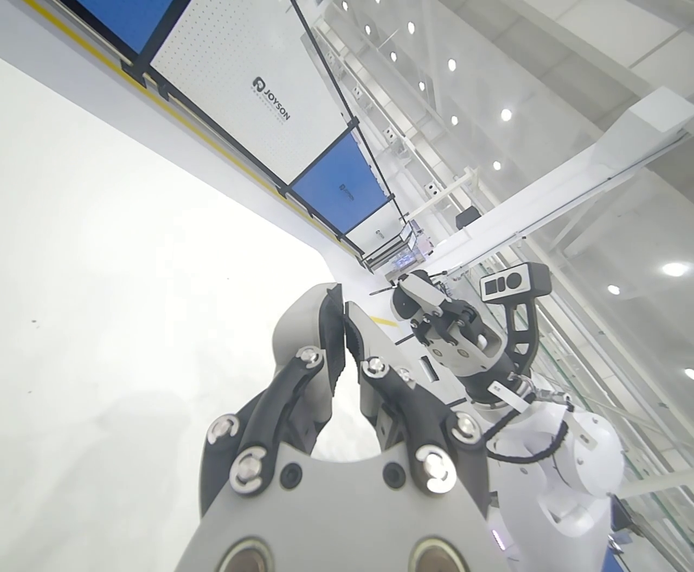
In this picture, how far from the camera is pixel column 486, row 205?
14.9 ft
distance camera pixel column 567, row 429
0.6 ft
Which one is more distant from the lens: pixel column 586, row 297 or pixel column 389, row 135?
Pixel column 389, row 135
How far is pixel column 114, row 303 from me, looking through this camera?
0.7 ft
